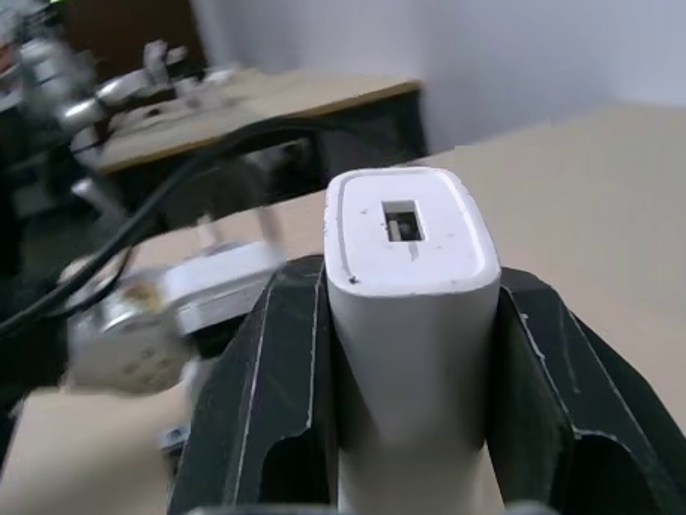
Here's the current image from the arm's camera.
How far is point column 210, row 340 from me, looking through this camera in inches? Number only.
9.8
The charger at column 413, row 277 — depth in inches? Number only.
2.8
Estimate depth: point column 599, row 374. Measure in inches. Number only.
2.5
